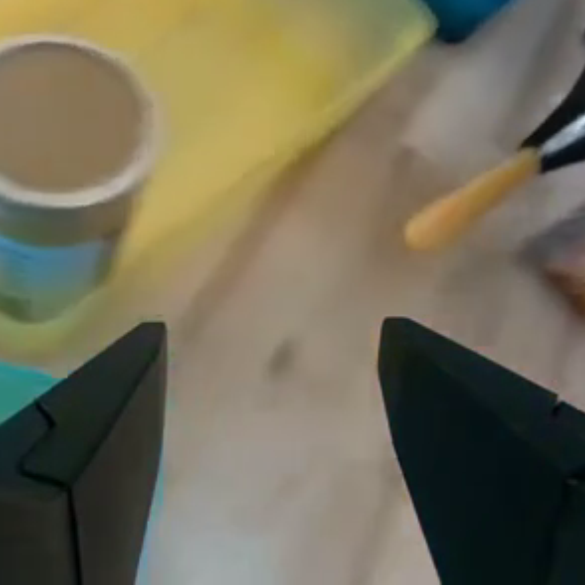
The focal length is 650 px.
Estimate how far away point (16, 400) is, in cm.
21.3
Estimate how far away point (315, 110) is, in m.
0.358
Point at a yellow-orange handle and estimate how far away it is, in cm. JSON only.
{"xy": [446, 217], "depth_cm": 32.6}
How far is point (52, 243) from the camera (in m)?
0.180
